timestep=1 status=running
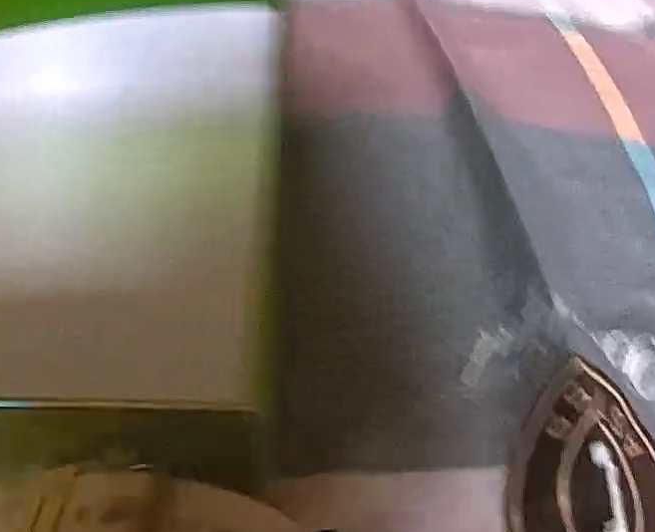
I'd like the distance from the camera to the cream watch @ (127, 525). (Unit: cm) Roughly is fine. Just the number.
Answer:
10
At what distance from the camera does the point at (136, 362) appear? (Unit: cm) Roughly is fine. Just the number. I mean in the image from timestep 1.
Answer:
18
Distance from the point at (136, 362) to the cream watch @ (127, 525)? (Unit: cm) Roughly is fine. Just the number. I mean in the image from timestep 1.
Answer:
9
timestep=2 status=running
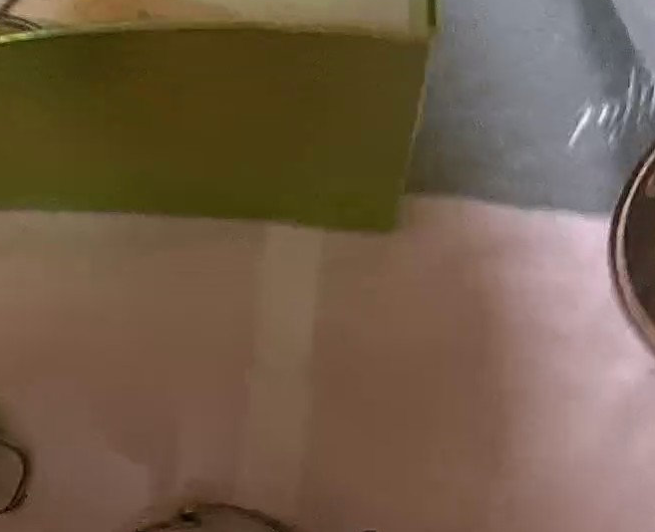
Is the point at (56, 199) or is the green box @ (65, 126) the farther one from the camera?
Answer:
point at (56, 199)
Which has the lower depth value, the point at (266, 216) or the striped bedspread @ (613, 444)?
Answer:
striped bedspread @ (613, 444)
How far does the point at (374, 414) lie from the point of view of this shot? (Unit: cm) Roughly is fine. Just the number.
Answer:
14
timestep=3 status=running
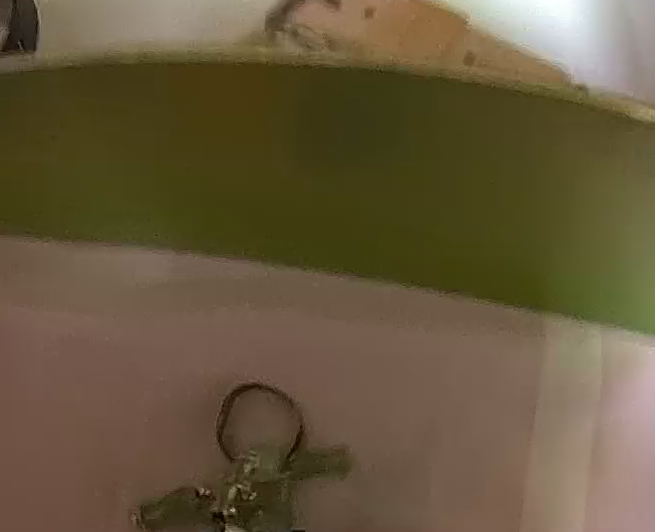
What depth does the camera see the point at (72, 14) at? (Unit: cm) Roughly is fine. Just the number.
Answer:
22
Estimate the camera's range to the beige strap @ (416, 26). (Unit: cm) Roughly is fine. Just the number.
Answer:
11
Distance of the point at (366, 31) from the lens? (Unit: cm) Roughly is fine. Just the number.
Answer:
11
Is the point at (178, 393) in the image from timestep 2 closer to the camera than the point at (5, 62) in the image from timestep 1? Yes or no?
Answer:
Yes.
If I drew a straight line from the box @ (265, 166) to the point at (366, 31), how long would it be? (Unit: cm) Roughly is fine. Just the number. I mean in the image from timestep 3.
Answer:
3
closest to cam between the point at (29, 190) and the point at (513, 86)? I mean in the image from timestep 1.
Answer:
point at (29, 190)
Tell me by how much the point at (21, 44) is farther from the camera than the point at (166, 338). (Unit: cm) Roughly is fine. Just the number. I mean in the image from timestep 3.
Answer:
4
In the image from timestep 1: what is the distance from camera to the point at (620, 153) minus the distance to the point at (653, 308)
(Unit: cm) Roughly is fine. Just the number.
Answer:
5
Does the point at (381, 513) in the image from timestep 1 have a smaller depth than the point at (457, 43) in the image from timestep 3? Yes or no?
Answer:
No.
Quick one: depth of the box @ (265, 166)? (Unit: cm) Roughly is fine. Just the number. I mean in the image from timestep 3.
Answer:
12
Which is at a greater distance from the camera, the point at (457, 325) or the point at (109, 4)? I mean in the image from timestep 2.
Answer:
point at (457, 325)
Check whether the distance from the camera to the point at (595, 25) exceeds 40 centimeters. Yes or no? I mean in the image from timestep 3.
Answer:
No.
